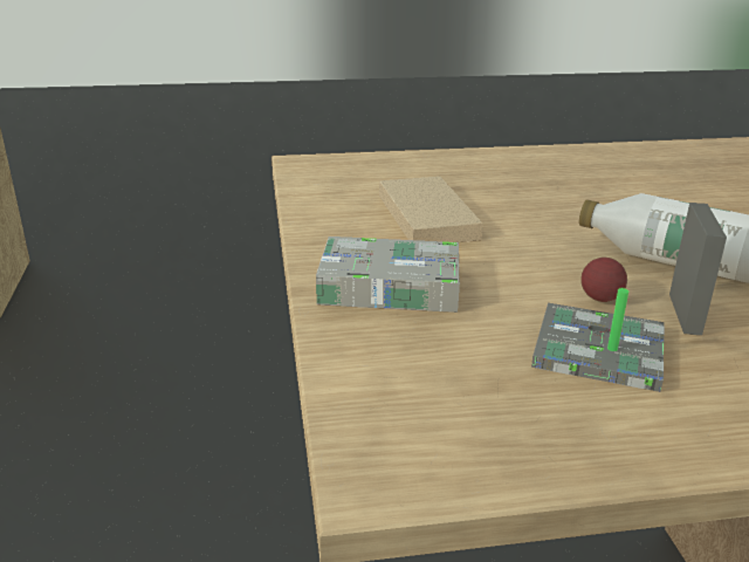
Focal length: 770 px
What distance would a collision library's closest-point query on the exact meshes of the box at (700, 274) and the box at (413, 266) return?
around 20.3 cm
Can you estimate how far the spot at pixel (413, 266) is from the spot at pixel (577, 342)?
around 16.9 cm
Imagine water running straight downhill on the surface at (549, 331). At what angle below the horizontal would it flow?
around 0 degrees
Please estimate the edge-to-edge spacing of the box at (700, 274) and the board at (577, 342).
around 1.9 cm
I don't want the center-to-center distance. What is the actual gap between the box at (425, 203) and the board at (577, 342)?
around 16.4 cm
